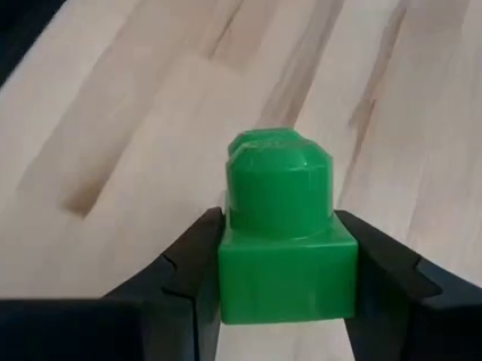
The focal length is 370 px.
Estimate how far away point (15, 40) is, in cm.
25.7
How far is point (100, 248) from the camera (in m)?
0.22
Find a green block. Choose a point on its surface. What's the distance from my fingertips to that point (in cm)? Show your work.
Where the fingertips would meet: at (282, 223), depth ~ 10.9 cm
Green block: at (286, 253), depth ~ 8.6 cm
Forward = object depth - fingertip depth = 8.6 - 10.9 = -2.3 cm
Right of the fingertips ~ -0.1 cm
Down from the fingertips ~ 0.3 cm
Distance = sqrt(forward**2 + right**2 + down**2) = sqrt((-2.3)**2 + (-0.1)**2 + 0.3**2) = 2.3 cm
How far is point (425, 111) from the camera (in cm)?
26.9
